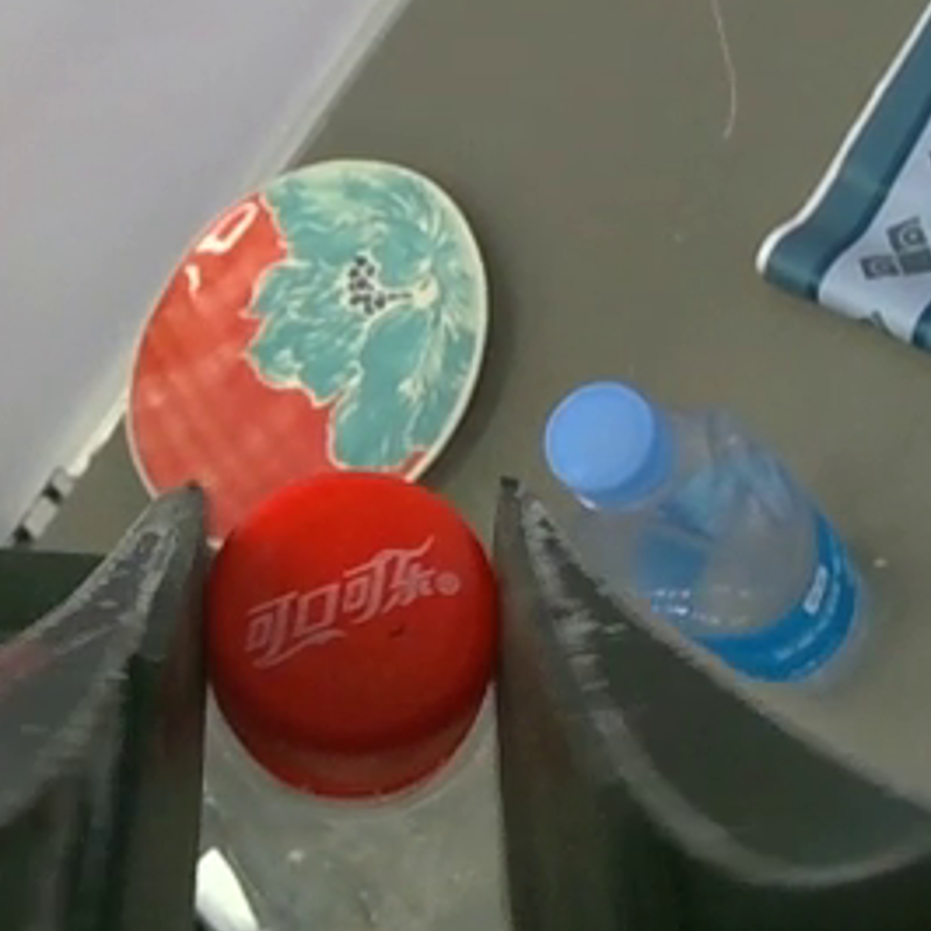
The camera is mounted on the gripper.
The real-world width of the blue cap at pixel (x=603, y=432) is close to 3cm.
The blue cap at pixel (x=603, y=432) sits 38cm from the camera.
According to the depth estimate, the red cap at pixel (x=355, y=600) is 12cm from the camera.
